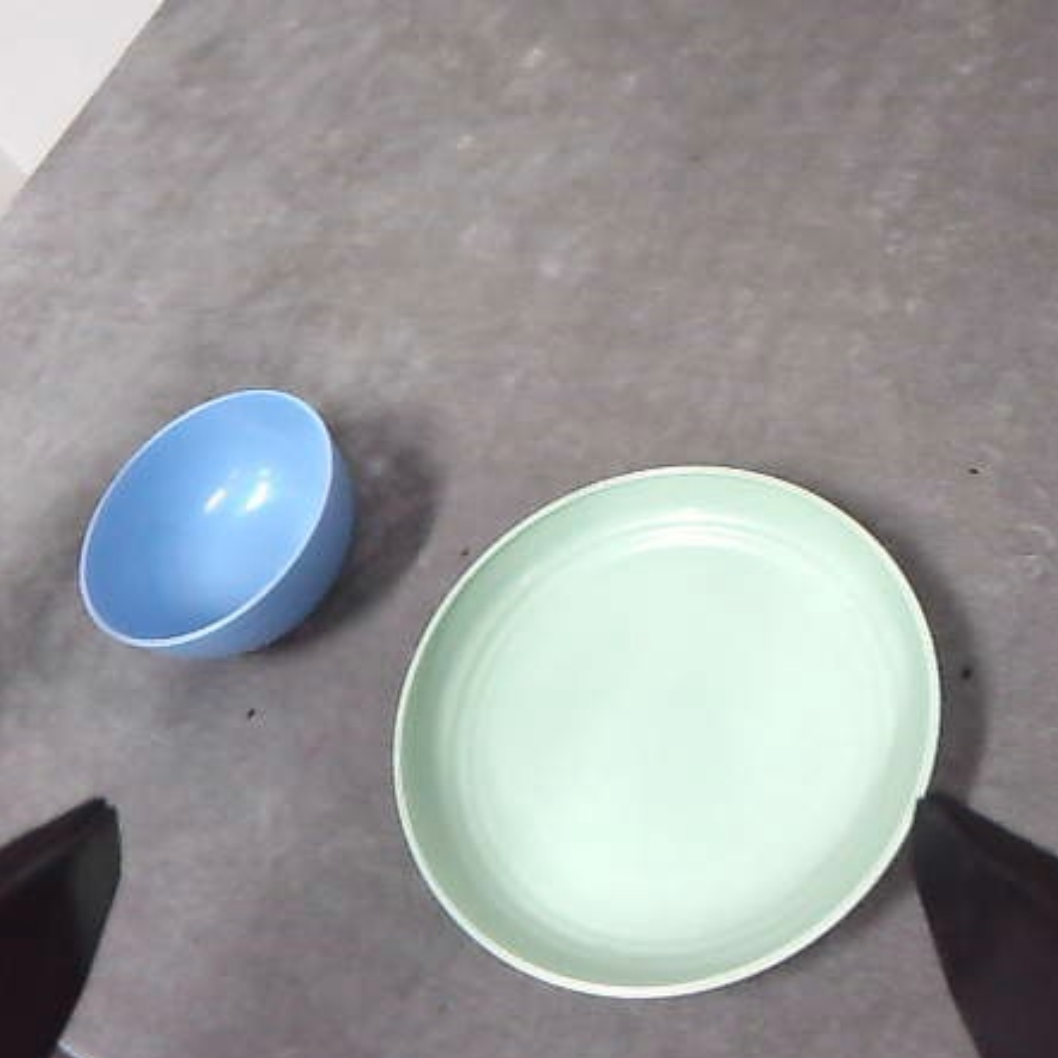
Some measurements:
The plate has a width of 193 mm.
As far as I can tell, the plate is 398 mm from the camera.
